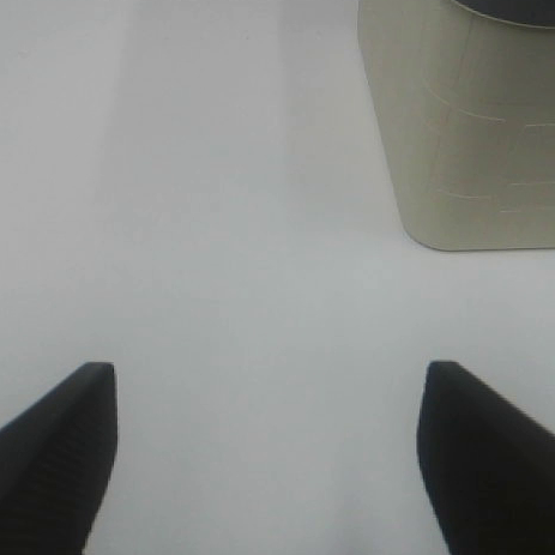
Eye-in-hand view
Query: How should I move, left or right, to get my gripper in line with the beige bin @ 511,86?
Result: right
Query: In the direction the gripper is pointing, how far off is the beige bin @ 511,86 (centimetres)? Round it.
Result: 23 centimetres
